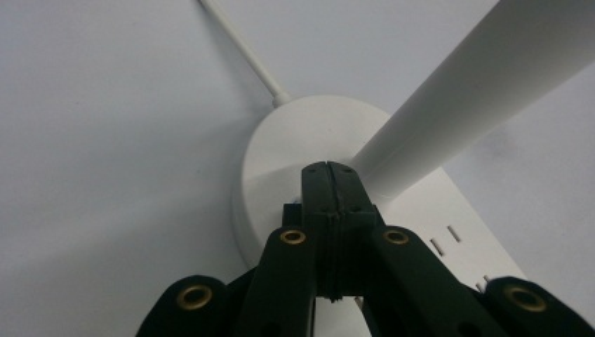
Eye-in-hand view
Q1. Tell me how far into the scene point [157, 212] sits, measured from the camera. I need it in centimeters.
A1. ~12.7 cm

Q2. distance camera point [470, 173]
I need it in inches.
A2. ~7.9 in

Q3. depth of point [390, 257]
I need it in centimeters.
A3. ~6.4 cm

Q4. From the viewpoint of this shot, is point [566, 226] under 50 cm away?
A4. Yep

